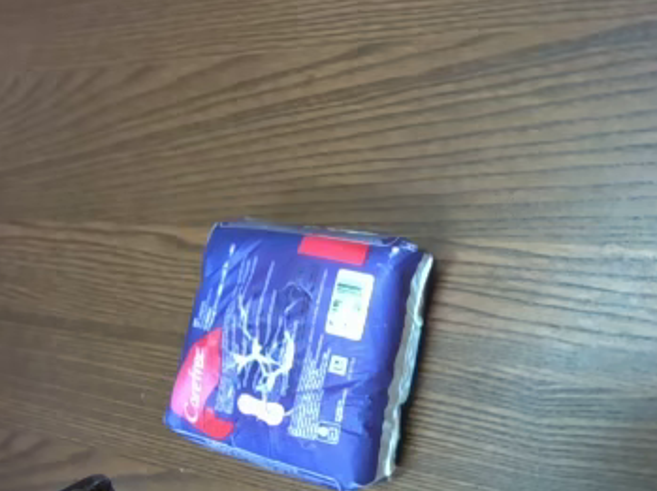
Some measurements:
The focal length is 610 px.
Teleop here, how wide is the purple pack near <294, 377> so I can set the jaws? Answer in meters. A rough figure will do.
0.12m.

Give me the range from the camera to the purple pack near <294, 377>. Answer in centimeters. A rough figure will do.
30cm.

